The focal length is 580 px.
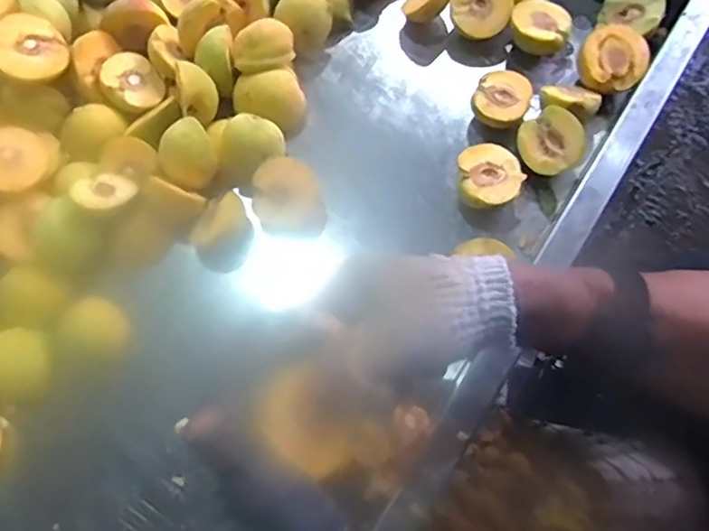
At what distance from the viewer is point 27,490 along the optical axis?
457mm

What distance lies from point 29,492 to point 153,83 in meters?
0.384

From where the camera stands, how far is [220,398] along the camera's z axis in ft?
1.605

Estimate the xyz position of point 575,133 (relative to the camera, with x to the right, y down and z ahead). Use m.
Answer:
(0.197, -0.118, 0.516)

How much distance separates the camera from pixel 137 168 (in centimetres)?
52.3

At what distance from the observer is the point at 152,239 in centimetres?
51.1

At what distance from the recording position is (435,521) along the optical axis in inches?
29.96

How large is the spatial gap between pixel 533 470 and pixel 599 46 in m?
0.549

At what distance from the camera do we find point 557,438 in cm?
80.0

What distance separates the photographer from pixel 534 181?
0.528 m

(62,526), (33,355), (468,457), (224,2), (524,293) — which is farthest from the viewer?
(468,457)

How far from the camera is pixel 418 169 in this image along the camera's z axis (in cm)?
54.5

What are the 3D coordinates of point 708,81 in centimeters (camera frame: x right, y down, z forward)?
(63.9, -33.2, 104.4)

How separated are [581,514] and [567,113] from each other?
54.7cm

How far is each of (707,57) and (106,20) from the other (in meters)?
1.022

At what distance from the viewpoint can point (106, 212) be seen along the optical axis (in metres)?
0.498

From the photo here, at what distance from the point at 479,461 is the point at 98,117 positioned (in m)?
0.636

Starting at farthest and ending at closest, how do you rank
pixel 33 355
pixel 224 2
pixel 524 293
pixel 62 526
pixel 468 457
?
pixel 468 457
pixel 224 2
pixel 33 355
pixel 62 526
pixel 524 293

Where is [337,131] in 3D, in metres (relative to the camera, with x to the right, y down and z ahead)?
(-0.016, -0.130, 0.561)

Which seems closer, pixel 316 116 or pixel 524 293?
pixel 524 293

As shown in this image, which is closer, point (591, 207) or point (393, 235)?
point (591, 207)

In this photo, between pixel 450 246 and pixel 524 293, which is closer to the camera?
pixel 524 293

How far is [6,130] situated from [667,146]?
38.95 inches
